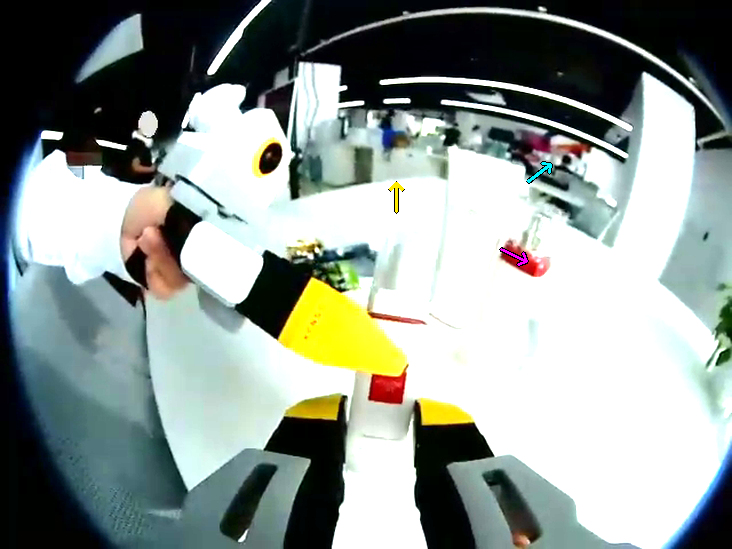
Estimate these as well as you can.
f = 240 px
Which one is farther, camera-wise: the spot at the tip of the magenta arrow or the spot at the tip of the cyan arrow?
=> spot at the tip of the cyan arrow
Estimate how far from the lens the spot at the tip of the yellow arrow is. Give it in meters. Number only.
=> 0.886
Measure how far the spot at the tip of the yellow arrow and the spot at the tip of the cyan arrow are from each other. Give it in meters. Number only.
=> 3.612
